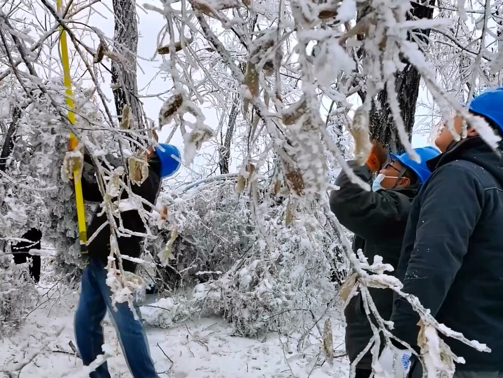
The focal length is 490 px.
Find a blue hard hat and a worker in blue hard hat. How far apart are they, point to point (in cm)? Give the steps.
Blue hard hat: pixel (501, 112), depth: about 163.0 cm
Worker in blue hard hat: pixel (375, 231), depth: about 191.0 cm
Difference in the image plane: about 54.8 cm
Depth difference = 191.0 - 163.0 = 28.0 cm
Straight-line distance = sqrt(difference in the image plane^2 + depth difference^2) = sqrt(54.8^2 + 28.0^2) = 61.5 cm
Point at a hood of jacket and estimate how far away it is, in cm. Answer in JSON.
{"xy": [491, 163], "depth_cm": 159.7}
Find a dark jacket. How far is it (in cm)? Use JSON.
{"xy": [468, 252], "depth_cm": 156.5}
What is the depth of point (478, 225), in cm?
156.3
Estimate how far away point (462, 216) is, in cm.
149.2
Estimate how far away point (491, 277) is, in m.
1.527
